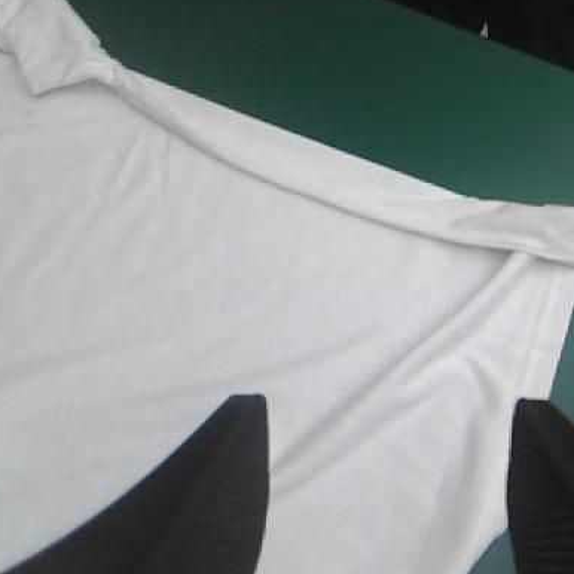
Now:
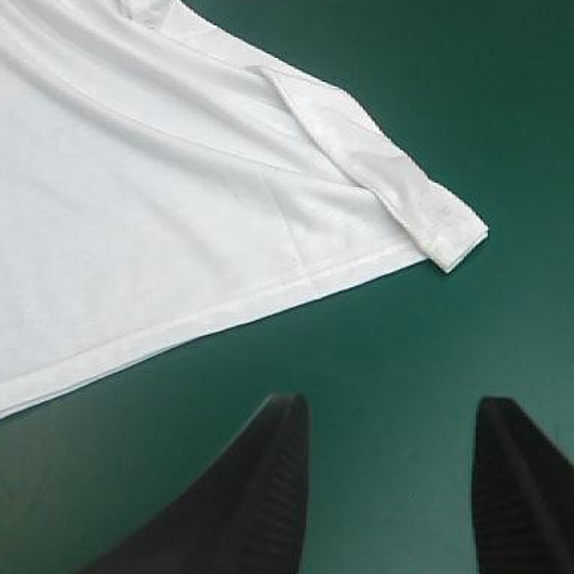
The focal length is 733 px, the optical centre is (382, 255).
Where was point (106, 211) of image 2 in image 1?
out of view
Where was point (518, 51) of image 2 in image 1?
[308, 87]
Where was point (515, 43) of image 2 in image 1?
[305, 80]
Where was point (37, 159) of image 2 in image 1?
out of view
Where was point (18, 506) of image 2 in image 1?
out of view
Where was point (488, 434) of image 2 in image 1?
on the gripper
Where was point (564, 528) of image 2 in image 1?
on the gripper
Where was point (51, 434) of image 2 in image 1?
out of view
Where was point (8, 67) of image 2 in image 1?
out of view
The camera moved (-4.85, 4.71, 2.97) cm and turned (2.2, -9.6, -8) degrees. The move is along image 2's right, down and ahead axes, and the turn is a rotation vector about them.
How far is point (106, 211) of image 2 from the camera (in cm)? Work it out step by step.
Same point in image 1: out of view, so can't triangulate
Estimated depth ≈ 50.4 cm
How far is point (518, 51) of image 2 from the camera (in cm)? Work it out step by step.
Same point in image 1: (308, 87)
Lens distortion: small
With the camera's turn undone = (308, 87) rotated by (-2.2, 9.6, 8) degrees = (453, 116)
Parallax in x = 453 − 518 = -65 px
Pixels from centre = 453 − 382 = 71 px
Depth = (focal length × move right − pixels from centre × move ahead) ÷ parallax = (733 × (-4.85) − 71 × 2.97) ÷ (-65) = (-3555.05 − 210.87) ÷ (-65) = -3765.92 ÷ (-65) = 57.9 cm
